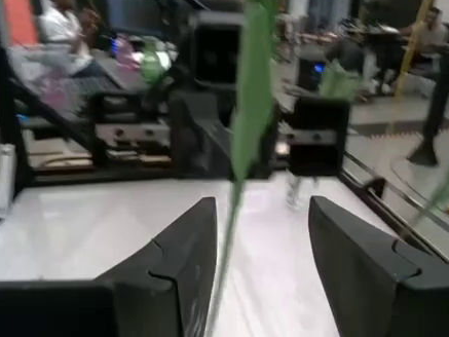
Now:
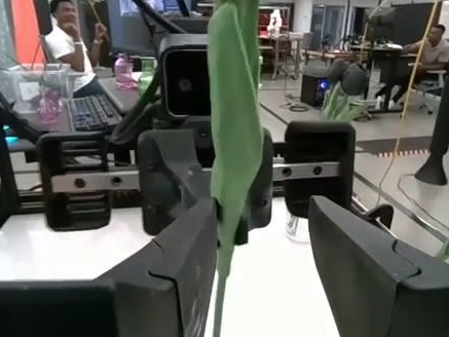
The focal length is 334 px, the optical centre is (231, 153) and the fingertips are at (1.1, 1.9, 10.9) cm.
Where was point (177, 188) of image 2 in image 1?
[200, 143]
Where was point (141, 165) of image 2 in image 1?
[171, 121]
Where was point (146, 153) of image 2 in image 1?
[176, 111]
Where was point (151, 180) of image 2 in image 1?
[179, 134]
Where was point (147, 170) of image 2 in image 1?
[176, 125]
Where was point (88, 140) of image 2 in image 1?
[124, 98]
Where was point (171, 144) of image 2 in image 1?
[198, 105]
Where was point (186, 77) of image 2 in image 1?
[212, 50]
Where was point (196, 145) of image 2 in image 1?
[218, 108]
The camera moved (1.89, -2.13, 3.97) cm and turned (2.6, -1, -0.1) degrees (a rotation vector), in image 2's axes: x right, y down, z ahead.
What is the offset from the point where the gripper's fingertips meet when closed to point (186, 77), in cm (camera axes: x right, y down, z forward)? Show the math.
In image 1: (212, 50)
Lens distortion: small
Corrected for the turn = (212, 50) rotated by (-2.6, 1, 0.1) degrees = (218, 66)
Parallax in x = 218 − 186 = 32 px
Pixels from centre = 218 − 231 = -13 px
Depth = (focal length × move right − pixels from centre × move ahead) ÷ parallax = (334 × 1.89 − (-13) × 3.97) ÷ 32 = (631.26 − (-51.61)) ÷ 32 = 682.87 ÷ 32 = 21.3 cm
Right of the camera = (x − centre x) × depth ÷ focal length = (186 − 231) × 21.3 ÷ 334 = -2.9 cm
Down from the camera = (y − centre y) × depth ÷ focal length = (77 − 153) × 21.3 ÷ 334 = -4.8 cm
Offset = (right, down, depth) − fingertips = (-2.9, -4.8, 21.3) − (1.1, 1.9, 10.9) = (-4.0, -6.7, 10.4) cm
Between the fingers? no
